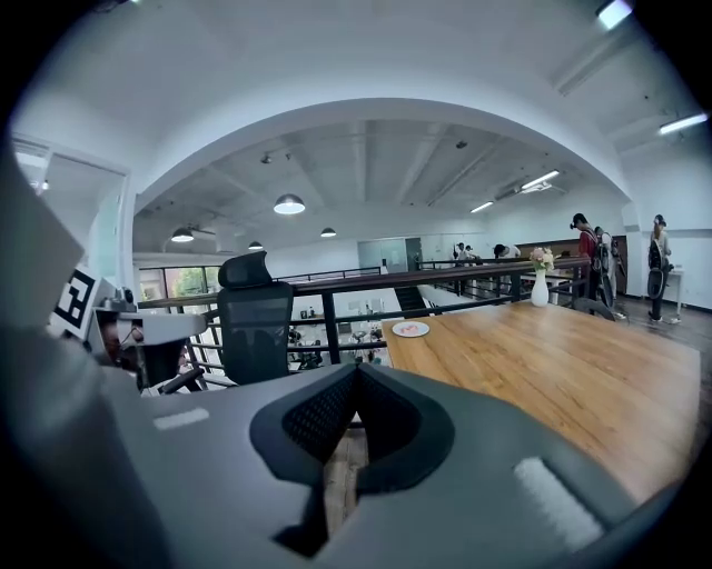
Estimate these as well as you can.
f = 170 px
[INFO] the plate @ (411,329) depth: 67.6 cm.
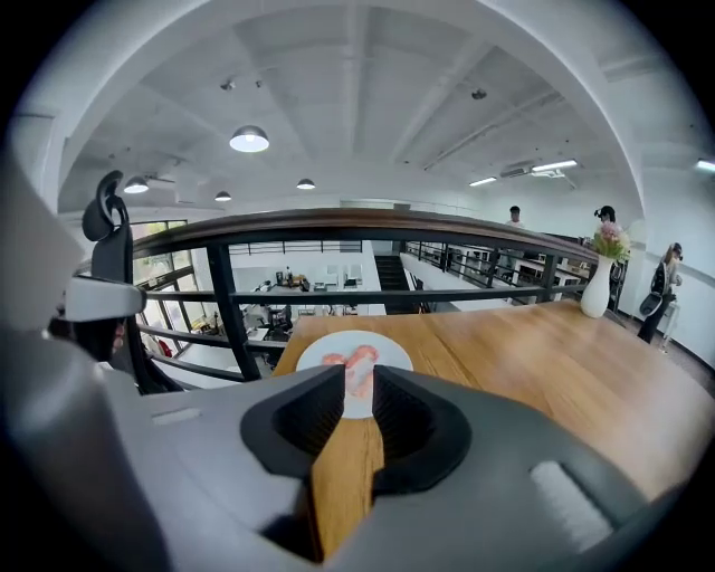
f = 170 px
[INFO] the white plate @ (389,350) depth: 24.3 cm.
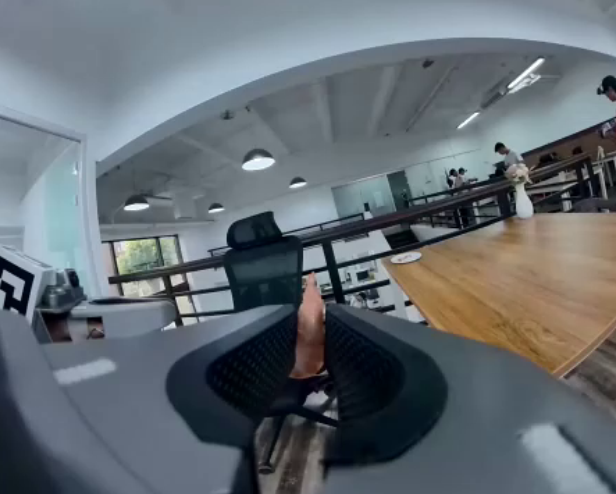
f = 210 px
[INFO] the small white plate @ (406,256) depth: 103.0 cm.
